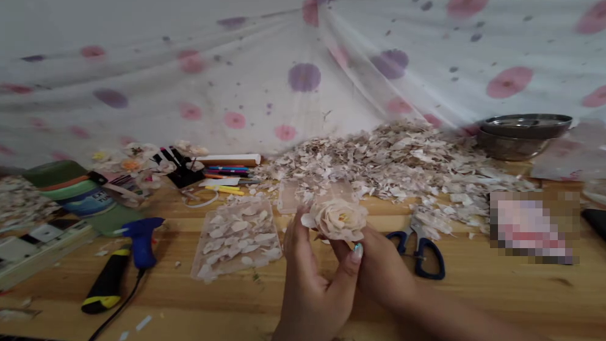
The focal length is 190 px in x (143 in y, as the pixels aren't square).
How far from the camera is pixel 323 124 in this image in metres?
0.61

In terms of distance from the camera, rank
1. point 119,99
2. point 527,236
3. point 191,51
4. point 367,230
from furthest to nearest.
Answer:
1. point 119,99
2. point 191,51
3. point 527,236
4. point 367,230

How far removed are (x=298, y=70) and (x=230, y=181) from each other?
1.528 feet

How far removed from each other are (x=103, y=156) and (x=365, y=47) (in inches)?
26.72

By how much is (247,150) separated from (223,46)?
1.315ft

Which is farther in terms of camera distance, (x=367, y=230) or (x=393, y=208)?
(x=393, y=208)

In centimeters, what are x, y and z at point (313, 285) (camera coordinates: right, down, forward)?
(0.9, 13.1, 17.0)

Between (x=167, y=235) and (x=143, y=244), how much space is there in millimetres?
76

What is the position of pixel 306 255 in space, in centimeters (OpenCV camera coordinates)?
(0.3, 10.3, 18.0)

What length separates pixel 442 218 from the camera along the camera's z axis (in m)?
0.37

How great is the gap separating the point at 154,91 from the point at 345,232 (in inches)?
29.71

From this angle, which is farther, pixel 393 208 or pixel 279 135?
pixel 279 135

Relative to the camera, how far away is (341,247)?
222 mm

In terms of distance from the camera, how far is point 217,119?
0.63 metres

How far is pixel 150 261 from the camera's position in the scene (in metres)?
0.36

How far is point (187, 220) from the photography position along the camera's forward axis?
1.558ft

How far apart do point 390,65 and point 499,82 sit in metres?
0.29

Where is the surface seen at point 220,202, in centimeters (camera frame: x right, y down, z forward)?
(-22.1, 11.3, 51.4)

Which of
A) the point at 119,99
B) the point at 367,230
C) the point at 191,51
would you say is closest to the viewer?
the point at 367,230

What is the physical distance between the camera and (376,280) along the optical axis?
188 millimetres

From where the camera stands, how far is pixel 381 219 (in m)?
0.39

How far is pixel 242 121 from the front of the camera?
24.64 inches

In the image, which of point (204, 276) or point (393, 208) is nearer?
point (204, 276)
